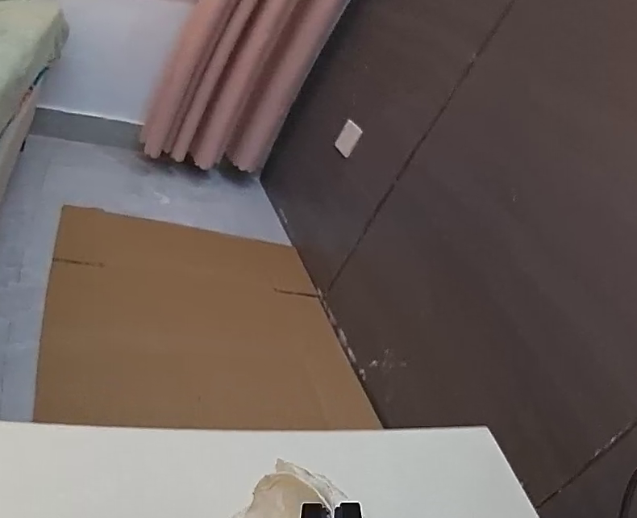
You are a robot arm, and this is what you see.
[INFO] d_depth(the point at (x=563, y=435), the white table at (x=16, y=490)): 47.0cm
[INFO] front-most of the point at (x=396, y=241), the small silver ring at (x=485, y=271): not found
